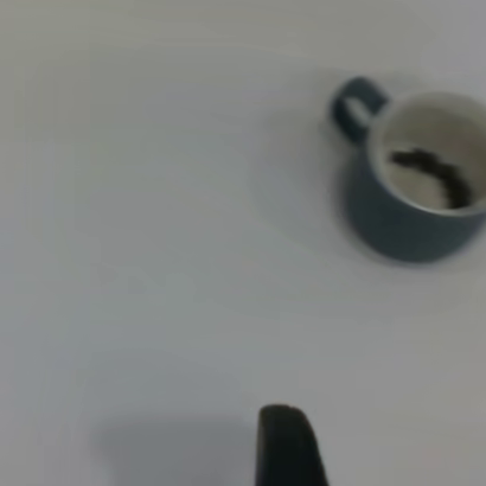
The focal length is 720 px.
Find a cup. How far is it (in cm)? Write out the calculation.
Location: (428, 177)
Edges: (400, 259), (429, 92)
Size in the image = √((429 − 400)² + (259 − 92)²) = 169 px
Actual size ≈ 10.6 cm
Distance from the camera = focal length × actual size ÷ size in the image = 720 × 10.6 ÷ 169 = 45.2 cm
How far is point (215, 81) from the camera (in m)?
0.533
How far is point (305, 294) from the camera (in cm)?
49.2
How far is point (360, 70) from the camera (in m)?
0.523
